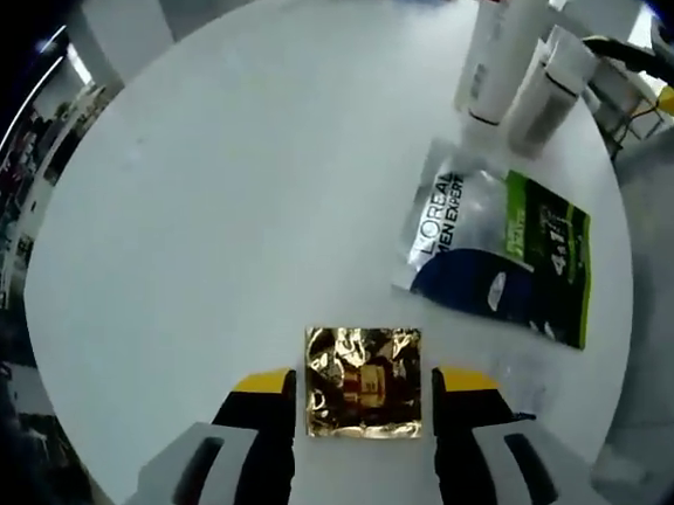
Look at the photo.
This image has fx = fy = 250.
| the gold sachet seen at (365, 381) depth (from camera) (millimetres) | 116 |
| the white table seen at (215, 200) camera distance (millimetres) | 172 |
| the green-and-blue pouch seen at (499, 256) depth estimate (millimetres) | 129 |
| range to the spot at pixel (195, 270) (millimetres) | 153 |
